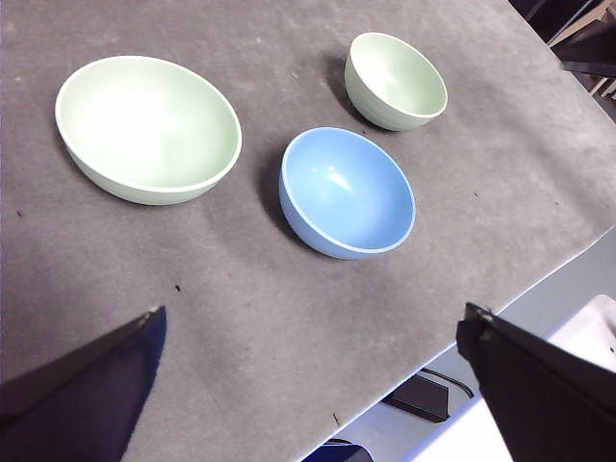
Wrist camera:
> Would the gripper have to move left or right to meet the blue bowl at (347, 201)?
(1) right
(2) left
(1) right
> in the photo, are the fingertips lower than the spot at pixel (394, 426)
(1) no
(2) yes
(1) no
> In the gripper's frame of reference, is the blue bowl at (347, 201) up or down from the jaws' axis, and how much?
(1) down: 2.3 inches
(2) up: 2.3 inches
(1) down: 2.3 inches
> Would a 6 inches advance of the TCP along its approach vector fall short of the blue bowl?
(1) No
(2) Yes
(2) Yes
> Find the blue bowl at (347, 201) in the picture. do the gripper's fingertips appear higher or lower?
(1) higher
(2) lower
(2) lower
